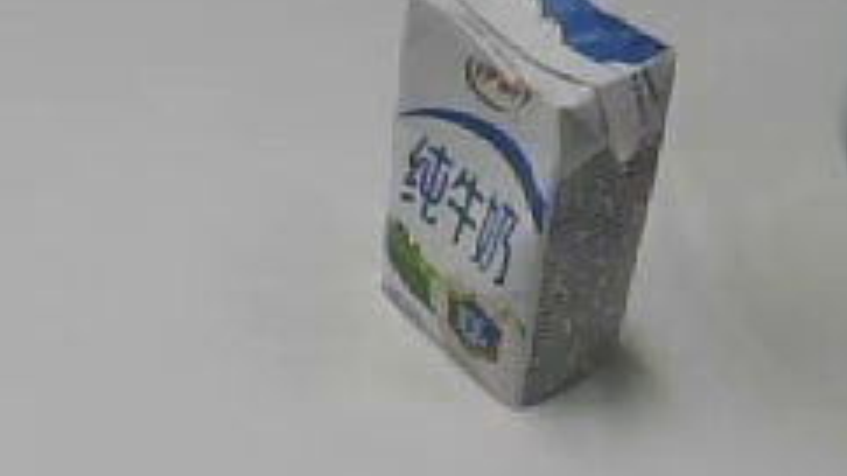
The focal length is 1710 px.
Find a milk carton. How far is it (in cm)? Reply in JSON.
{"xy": [533, 99], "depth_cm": 42.6}
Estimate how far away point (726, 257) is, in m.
0.538
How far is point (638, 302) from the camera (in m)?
0.523
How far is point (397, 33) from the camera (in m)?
0.633
